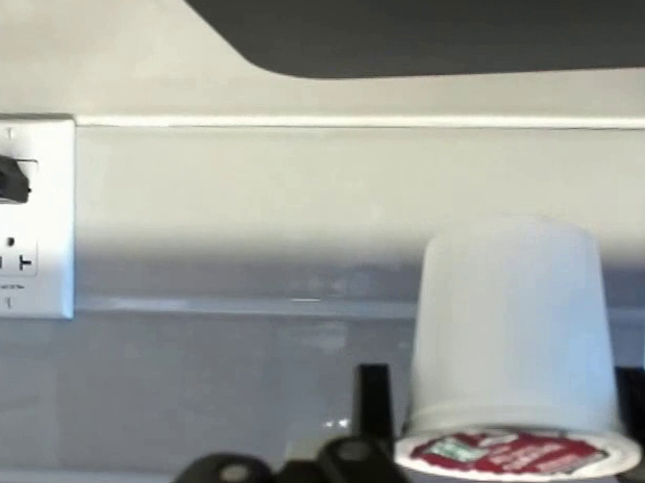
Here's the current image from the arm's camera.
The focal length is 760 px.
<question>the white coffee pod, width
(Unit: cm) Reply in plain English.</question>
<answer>4.1 centimetres</answer>
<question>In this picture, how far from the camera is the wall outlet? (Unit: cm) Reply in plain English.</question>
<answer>The depth is 44.1 centimetres.</answer>
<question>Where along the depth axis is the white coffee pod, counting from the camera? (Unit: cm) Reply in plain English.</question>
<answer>I'd say 15.4 centimetres.</answer>
